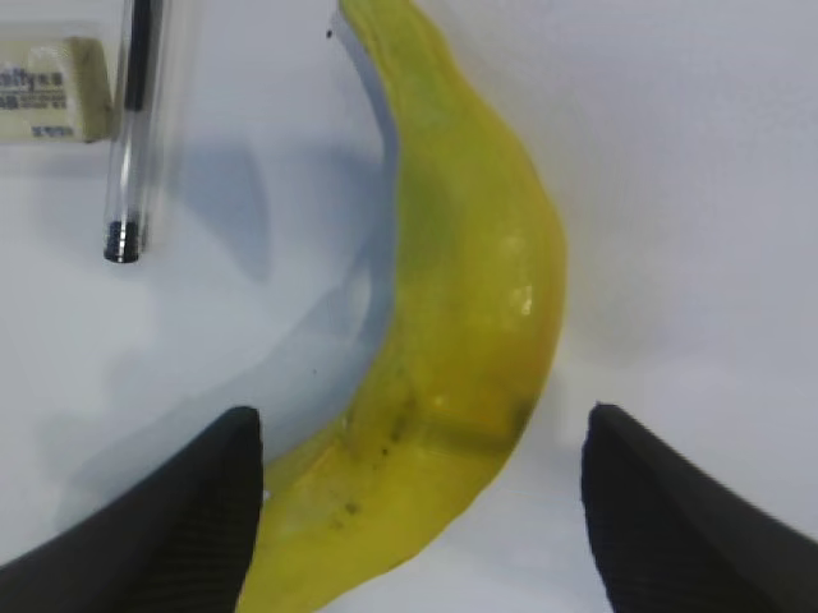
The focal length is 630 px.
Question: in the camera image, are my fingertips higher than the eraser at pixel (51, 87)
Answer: No.

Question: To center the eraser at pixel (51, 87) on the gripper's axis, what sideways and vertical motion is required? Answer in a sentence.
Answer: Aligning the claw with the eraser at pixel (51, 87) in the end effector's frame takes 0.080 meters left and 0.064 meters up.

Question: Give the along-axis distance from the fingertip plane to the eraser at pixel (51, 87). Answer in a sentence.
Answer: The approach depth from the fingertips to the eraser at pixel (51, 87) is about 0.042 meters.

